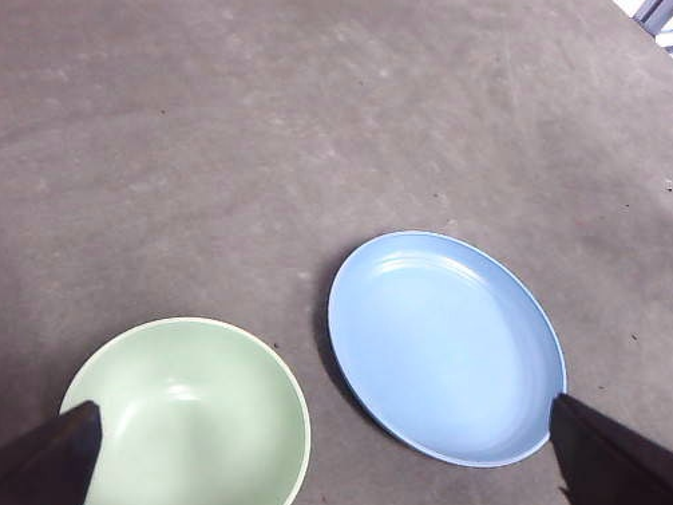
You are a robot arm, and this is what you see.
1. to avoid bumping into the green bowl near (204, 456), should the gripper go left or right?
right
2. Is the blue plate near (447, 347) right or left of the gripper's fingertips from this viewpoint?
right
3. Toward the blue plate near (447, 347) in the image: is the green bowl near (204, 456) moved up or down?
up
